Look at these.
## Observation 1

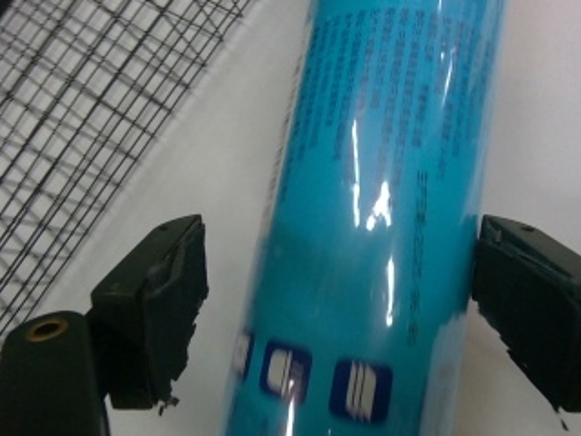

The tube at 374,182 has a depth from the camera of 8.9 centimeters.
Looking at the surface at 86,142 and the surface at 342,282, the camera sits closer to the surface at 342,282.
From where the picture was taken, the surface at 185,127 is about 17.1 centimeters away.
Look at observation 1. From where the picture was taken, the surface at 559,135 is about 12.6 centimeters away.
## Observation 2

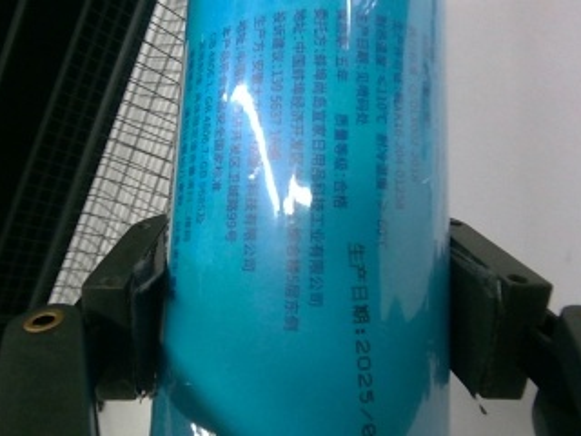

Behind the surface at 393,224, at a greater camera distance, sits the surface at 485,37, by 11.2 centimeters.
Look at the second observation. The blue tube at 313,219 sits 6.3 centimeters from the camera.
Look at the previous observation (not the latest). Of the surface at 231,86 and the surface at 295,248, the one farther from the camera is the surface at 231,86.
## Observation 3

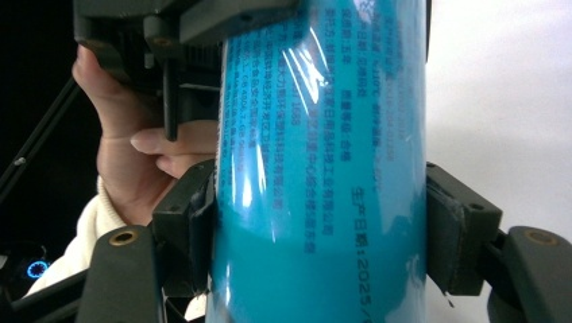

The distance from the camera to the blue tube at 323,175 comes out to 6.2 centimeters.
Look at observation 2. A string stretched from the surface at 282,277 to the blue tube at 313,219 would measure 1.0 centimeters.
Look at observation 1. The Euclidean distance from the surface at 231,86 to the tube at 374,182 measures 10.2 centimeters.
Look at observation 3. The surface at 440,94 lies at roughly 25.7 centimeters from the camera.
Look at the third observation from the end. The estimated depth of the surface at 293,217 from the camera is 9.4 centimeters.
